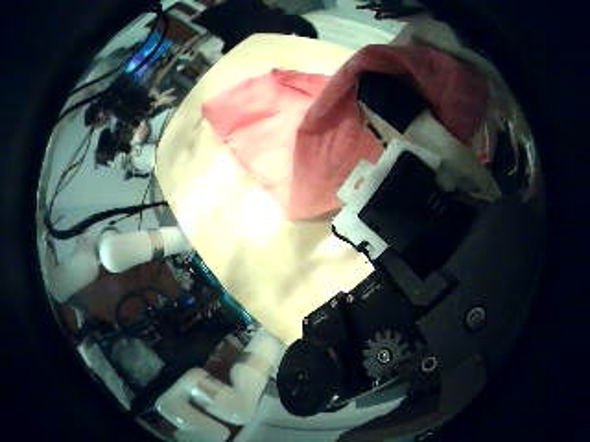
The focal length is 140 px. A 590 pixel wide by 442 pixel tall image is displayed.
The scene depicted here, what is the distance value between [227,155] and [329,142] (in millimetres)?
250

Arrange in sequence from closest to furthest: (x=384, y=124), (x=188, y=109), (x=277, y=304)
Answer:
(x=384, y=124)
(x=277, y=304)
(x=188, y=109)

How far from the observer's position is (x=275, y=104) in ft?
0.828

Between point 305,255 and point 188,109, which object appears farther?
point 188,109

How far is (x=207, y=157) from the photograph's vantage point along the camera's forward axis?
0.342 meters

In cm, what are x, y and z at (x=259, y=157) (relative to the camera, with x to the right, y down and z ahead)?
(-6.5, -12.3, 26.8)

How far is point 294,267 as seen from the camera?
0.958 feet

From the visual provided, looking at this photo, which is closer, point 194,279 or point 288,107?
point 288,107

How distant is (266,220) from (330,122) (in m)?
0.243

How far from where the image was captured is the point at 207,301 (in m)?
0.461

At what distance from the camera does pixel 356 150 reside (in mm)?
233

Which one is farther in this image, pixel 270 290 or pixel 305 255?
pixel 270 290

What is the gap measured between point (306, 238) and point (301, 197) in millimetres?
83

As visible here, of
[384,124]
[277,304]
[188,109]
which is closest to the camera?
[384,124]

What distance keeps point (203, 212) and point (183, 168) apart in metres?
0.187

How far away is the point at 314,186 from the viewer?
0.840 ft

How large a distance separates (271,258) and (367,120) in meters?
0.361

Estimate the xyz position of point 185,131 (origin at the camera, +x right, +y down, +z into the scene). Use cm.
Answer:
(-38.1, -31.0, 37.2)

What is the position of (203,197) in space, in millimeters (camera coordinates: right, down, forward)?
(-245, -54, 352)

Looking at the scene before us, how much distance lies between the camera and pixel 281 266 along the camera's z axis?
30.0 centimetres

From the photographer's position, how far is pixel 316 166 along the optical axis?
0.827 ft

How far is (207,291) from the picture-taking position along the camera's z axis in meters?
0.445

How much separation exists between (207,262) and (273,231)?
0.804ft
